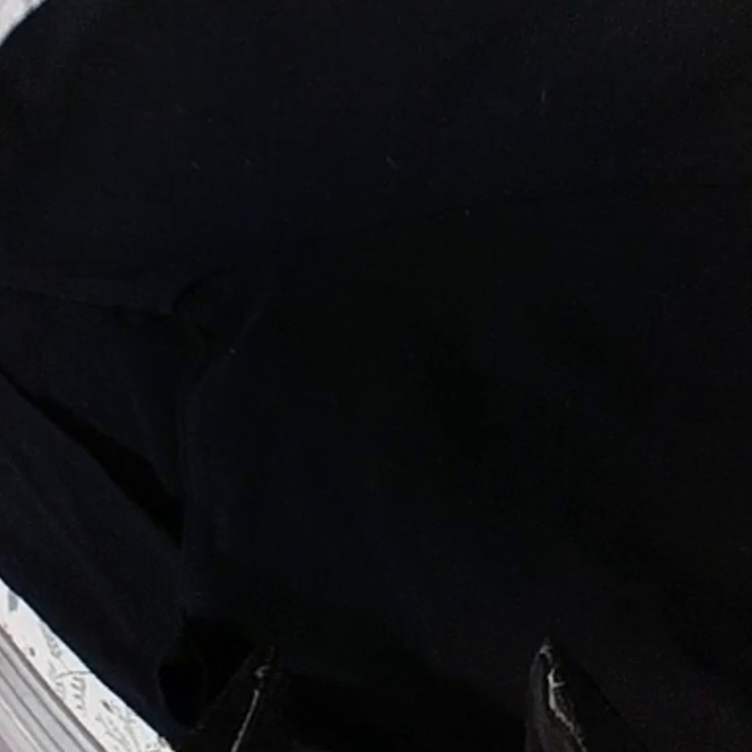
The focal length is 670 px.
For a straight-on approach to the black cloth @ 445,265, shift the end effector 0.7 cm right and 4.5 cm up.
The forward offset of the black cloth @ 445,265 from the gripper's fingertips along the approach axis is 5.3 cm.
